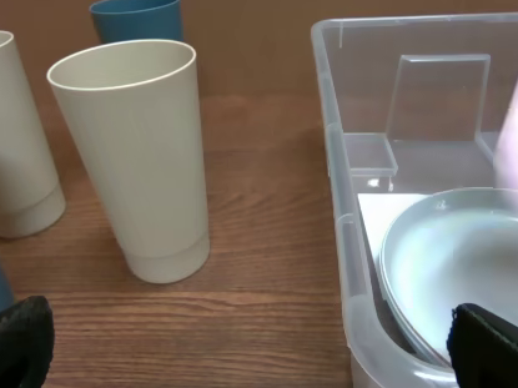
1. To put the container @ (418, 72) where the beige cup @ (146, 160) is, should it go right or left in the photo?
left
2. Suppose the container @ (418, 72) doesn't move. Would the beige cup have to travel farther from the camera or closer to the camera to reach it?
farther
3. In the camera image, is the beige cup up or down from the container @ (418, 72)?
down
